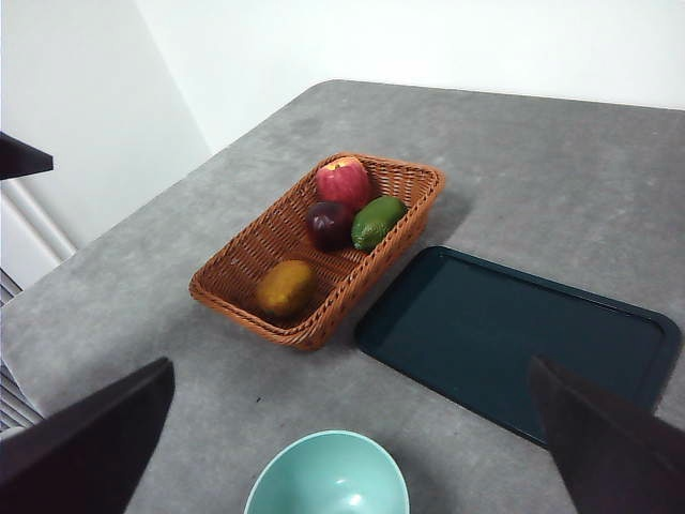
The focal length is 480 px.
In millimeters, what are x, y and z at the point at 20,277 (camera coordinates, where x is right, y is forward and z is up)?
(-928, 1362, -63)

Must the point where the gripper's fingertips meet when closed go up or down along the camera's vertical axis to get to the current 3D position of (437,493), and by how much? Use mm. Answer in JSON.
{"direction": "down", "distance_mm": 157}

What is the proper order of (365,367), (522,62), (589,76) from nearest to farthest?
(365,367)
(589,76)
(522,62)

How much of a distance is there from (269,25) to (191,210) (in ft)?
1.70

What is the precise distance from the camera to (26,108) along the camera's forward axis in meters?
1.24

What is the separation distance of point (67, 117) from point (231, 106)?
0.43m

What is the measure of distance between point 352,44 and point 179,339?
669 millimetres

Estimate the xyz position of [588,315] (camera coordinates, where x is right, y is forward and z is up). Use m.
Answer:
(0.223, 0.456, -0.056)

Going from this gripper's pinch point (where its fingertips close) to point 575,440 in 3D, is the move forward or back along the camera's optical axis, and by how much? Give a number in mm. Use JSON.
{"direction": "back", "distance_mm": 22}

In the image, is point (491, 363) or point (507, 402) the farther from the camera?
point (491, 363)

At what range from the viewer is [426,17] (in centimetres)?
81.5

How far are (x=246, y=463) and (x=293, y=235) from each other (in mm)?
292

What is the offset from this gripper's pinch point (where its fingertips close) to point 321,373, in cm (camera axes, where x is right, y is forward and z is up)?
(-3.1, 36.7, -9.0)

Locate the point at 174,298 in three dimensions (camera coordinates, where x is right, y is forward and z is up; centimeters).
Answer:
(-23.2, 63.7, -5.6)

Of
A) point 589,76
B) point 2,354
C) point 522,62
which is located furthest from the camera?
point 522,62

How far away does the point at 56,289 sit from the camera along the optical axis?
72.0 cm

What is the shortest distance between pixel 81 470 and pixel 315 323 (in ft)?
1.23

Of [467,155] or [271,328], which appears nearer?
[271,328]

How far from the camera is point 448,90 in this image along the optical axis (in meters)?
0.86

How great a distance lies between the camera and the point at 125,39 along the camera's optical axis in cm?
134.9

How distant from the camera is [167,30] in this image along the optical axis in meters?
1.34

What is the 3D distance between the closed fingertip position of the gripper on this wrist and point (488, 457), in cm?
31.7

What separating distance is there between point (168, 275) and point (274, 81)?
0.68 m

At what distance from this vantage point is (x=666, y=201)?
53.8 centimetres

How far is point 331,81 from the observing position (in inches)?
40.59

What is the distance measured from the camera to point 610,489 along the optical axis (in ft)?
0.30

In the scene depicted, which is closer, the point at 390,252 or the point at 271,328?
the point at 271,328
